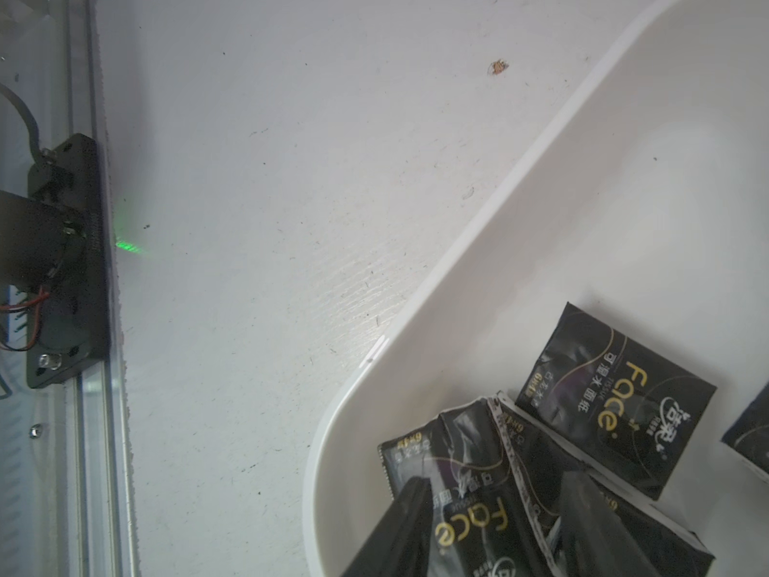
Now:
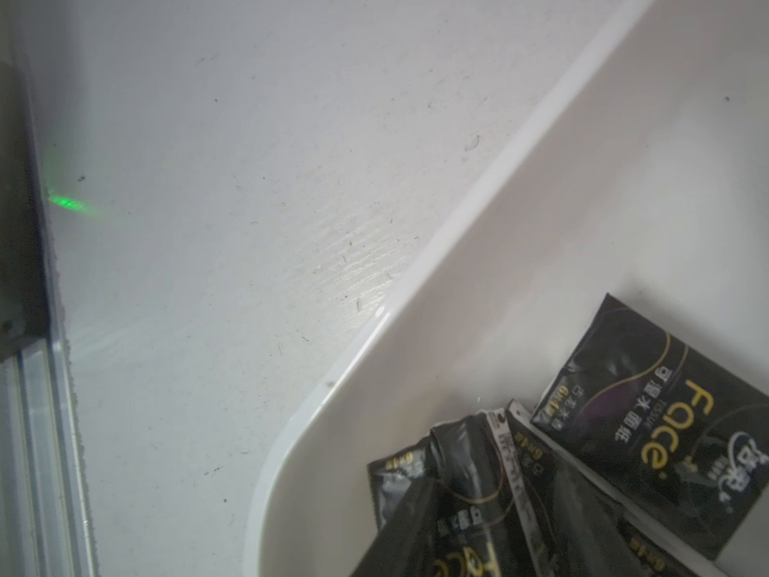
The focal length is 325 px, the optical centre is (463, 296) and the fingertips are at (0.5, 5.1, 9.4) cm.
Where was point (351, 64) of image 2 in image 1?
[374, 135]
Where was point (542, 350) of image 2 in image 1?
[522, 349]
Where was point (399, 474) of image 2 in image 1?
[409, 451]
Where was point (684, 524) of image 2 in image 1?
[633, 473]
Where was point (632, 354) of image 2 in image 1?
[587, 345]
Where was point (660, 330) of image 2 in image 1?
[606, 326]
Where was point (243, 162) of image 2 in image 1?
[285, 210]
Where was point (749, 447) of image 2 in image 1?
[674, 407]
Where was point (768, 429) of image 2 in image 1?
[687, 393]
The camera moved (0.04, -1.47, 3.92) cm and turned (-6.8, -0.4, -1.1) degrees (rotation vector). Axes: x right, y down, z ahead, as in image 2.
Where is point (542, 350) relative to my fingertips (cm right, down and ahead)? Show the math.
In image 1: (522, 349)
Lens distortion: small
Corrected for the turn = (522, 349) rotated by (6.8, 0.4, 1.1) degrees = (523, 311)
Shift in y = 311 - 350 = -39 px
Pixels from centre = 311 - 296 = 15 px
Depth = (focal length * move down - pixels from centre * move ahead) / shift = (325 * (-1.47) - 15 * 3.92) / (-39) = (-477.75 - 58.8) / (-39) = -536.55 / (-39) = 13.8 cm
Right of the camera: about 3.3 cm
Down from the camera: about 2.1 cm
From the fingertips = (right, down, depth) - fingertips = (3.3, 2.1, 13.8) - (0.5, 5.1, 9.4) = (2.8, -3.0, 4.4) cm
Is that point where the fingertips would close? no
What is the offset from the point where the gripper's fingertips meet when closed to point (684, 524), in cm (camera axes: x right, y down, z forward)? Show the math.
In image 1: (633, 473)
Lens distortion: small
Corrected for the turn = (633, 473) rotated by (6.8, 0.4, 1.1) degrees = (624, 429)
Shift in y = 429 - 524 = -95 px
Pixels from centre = 429 - 296 = 133 px
Depth = (focal length * move down - pixels from centre * move ahead) / shift = (325 * (-1.47) - 133 * 3.92) / (-95) = (-477.75 - 521.36) / (-95) = -999.11 / (-95) = 10.5 cm
Right of the camera: about 7.1 cm
Down from the camera: about 6.9 cm
From the fingertips = (right, down, depth) - fingertips = (7.1, 6.9, 10.5) - (0.5, 5.1, 9.4) = (6.6, 1.8, 1.1) cm
Is that point where the fingertips would close? no
